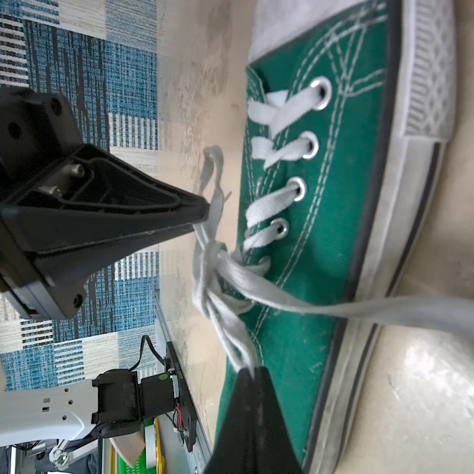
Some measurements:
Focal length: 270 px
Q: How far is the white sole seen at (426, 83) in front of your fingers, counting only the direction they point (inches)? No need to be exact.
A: 1 inch.
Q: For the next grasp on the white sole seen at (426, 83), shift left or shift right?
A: Right.
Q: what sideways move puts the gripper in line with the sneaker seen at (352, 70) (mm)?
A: Right 33 millimeters.
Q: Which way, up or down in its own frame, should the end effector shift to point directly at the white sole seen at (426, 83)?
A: You'd move up.
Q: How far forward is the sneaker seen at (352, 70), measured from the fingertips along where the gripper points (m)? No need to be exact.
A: 0.03 meters.
